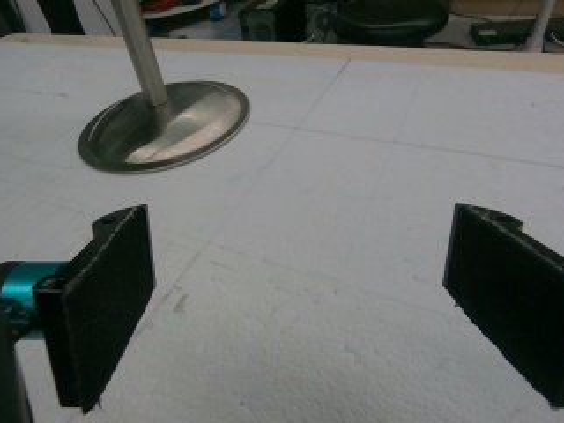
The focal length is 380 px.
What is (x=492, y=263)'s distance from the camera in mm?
88

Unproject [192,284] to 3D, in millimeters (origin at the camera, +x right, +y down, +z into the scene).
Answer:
(-45, 37, 190)

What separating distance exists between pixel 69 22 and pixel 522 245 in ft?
4.695

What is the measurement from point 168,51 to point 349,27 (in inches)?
29.14

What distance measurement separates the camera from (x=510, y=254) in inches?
3.24

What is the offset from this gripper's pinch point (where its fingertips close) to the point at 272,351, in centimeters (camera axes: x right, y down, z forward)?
(-0.6, 5.2, 4.7)

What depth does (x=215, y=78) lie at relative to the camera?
37.5 centimetres

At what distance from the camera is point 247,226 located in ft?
0.708

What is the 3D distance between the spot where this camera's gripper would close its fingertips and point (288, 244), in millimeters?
91

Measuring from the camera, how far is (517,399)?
0.138 meters

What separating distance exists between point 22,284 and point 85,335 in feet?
0.053

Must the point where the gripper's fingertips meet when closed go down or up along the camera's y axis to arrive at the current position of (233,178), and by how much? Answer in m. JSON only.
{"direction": "up", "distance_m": 0.028}

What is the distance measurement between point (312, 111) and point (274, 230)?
130 mm

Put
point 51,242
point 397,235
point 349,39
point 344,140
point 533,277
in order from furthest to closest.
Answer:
point 349,39, point 344,140, point 51,242, point 397,235, point 533,277

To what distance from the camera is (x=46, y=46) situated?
0.540 metres

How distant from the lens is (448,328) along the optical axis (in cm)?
15.9

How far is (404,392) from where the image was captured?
5.63 inches

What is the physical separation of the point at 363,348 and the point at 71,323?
0.398ft

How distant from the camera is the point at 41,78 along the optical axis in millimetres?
442

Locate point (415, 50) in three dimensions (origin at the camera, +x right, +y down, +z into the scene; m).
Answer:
(0.124, -0.151, 0.364)

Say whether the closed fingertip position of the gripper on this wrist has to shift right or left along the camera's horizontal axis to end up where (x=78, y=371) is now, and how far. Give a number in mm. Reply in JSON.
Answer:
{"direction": "left", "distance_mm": 38}

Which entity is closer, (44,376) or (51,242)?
(44,376)

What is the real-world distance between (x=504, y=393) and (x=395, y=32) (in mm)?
1019

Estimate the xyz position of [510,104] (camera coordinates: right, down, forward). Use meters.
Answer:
(0.159, -0.075, 0.277)

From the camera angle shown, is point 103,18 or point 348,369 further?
point 103,18

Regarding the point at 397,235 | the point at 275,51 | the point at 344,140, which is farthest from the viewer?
the point at 275,51

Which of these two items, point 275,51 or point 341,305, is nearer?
point 341,305
